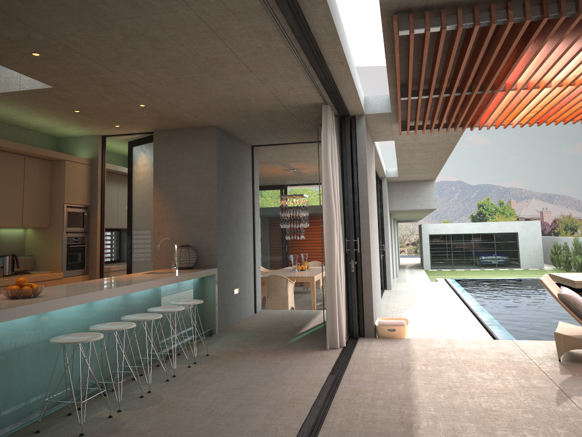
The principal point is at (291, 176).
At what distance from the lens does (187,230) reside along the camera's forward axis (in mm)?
7268

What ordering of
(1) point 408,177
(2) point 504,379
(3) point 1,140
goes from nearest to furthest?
1. (2) point 504,379
2. (3) point 1,140
3. (1) point 408,177

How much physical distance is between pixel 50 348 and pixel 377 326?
405 centimetres

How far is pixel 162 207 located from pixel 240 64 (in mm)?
3375

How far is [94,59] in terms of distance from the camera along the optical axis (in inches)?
178

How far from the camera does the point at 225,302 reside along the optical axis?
7.37m

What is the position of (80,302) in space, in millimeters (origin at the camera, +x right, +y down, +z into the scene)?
(-1717, 1028, 4096)

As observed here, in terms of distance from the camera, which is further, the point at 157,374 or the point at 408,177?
the point at 408,177

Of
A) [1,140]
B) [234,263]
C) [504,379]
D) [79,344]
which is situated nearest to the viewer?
[79,344]

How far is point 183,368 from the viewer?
5185 mm

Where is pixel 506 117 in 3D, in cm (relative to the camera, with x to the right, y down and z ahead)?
(276, -75, 643)

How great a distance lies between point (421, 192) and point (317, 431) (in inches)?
520

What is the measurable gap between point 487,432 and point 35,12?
4265 mm

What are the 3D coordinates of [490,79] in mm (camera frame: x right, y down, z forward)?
(1945, -945, 4903)

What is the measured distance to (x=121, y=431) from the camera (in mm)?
3530

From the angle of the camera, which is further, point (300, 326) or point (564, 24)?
point (300, 326)

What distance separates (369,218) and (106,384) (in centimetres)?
381

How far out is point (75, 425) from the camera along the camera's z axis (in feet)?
12.0

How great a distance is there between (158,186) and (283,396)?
13.5 feet

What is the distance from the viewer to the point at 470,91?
5.36 metres

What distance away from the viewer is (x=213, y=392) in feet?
14.3

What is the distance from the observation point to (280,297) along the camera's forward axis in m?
9.88

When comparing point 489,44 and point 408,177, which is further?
point 408,177
